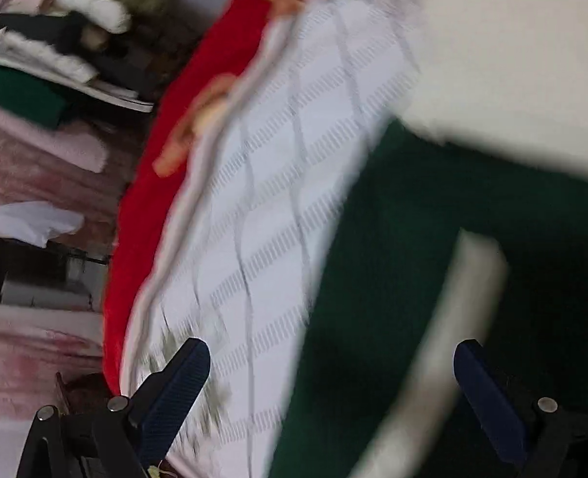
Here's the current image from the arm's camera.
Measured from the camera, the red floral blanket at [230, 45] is 37.2 cm away.
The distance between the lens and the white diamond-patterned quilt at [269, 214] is 23.8 cm.
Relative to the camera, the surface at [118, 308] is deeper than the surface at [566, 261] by 27.6 cm.
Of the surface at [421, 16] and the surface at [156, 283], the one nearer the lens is the surface at [421, 16].
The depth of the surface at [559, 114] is 11.5 cm.
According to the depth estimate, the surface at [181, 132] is 37.0 cm from the camera.
